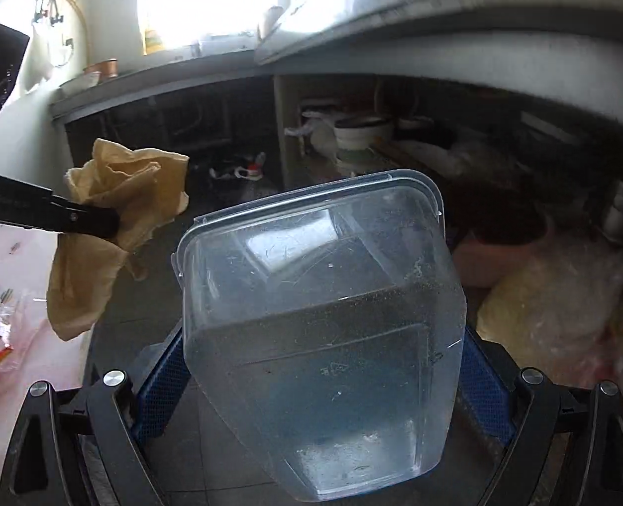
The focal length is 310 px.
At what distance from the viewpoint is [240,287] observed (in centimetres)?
8.0

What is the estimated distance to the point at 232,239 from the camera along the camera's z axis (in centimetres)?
9.2

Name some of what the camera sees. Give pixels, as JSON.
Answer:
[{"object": "clear plastic container", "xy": [318, 303]}]

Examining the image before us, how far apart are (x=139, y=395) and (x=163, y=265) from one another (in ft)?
4.05

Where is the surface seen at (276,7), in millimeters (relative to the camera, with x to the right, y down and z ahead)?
(-205, -1293, 1227)

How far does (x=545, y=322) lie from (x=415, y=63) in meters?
0.29

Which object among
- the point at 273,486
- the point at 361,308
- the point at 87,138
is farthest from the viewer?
the point at 87,138

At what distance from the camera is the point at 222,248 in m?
0.09

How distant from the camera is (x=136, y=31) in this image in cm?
115.6

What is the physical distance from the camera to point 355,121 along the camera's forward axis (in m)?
0.77

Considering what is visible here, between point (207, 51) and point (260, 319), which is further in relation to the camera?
point (207, 51)

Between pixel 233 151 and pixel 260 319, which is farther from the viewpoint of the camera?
pixel 233 151

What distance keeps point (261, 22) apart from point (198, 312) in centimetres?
172.3

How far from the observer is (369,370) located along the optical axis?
8.1cm

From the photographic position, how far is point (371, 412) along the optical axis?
0.292 ft

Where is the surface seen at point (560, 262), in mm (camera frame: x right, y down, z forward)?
(303, 18, 284)

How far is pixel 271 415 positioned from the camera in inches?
3.39

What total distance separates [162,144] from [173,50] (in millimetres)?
536
